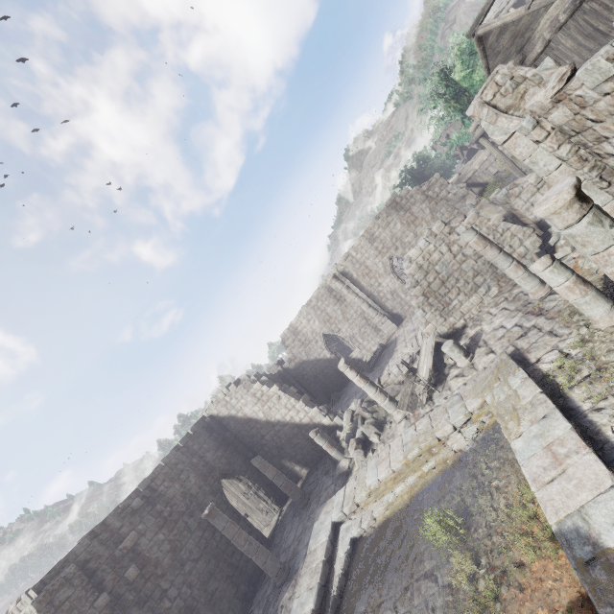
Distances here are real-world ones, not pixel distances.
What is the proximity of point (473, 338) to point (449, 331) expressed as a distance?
6.07 feet

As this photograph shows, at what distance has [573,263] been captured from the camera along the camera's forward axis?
33.5ft

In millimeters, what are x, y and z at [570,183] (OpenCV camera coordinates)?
(3396, -1590, 3959)

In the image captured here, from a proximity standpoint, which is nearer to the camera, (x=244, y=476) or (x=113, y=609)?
(x=113, y=609)

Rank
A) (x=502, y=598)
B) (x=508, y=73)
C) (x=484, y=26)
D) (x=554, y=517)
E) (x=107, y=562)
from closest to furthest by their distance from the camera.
(x=554, y=517), (x=502, y=598), (x=508, y=73), (x=107, y=562), (x=484, y=26)

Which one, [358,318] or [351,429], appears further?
[358,318]

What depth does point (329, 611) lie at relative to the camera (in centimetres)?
880

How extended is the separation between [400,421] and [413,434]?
2191mm

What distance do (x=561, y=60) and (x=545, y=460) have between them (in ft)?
58.9

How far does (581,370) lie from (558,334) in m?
1.79

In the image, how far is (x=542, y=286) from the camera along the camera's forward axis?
10.3 metres

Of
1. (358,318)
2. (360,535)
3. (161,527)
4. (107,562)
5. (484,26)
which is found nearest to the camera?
(360,535)

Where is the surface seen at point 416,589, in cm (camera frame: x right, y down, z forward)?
(249, 640, 695)

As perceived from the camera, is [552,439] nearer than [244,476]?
Yes

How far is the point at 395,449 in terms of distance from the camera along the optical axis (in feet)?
35.0

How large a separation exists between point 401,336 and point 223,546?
15.6 m

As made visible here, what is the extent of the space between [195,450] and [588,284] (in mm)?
18020

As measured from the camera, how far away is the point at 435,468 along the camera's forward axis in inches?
365

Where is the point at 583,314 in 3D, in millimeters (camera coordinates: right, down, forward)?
(7353, 191, 8156)

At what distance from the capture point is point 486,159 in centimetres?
3228

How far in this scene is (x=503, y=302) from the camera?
1241cm

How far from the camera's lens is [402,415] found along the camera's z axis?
12.6m

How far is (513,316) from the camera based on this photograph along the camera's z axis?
11.1 metres
